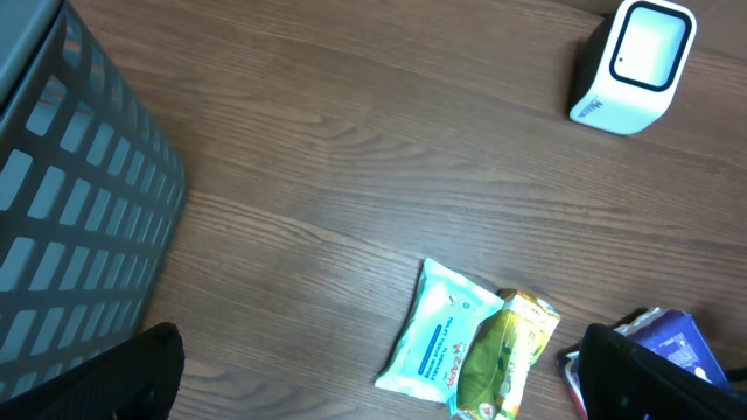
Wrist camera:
> distance camera the packet at [452, 305]
I need it in millimetres. Reply in plain English.
Somewhere near 373mm.
> Is it a move to the right to line the TCP up with the packet at [452, 305]? Return a boolean.
true
